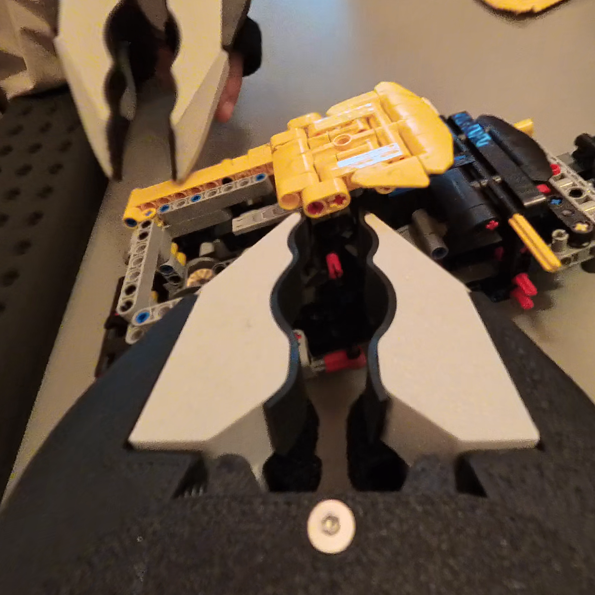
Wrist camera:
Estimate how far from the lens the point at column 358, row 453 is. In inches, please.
Roughly 6.8in.
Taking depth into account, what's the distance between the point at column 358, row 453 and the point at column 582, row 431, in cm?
About 12.0cm.
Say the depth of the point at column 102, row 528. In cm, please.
Estimated at 6.0cm.
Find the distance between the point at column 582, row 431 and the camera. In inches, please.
I'd estimate 2.5in.
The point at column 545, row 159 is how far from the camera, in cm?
It's about 13.5cm away.
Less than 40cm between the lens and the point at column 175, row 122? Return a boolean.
true
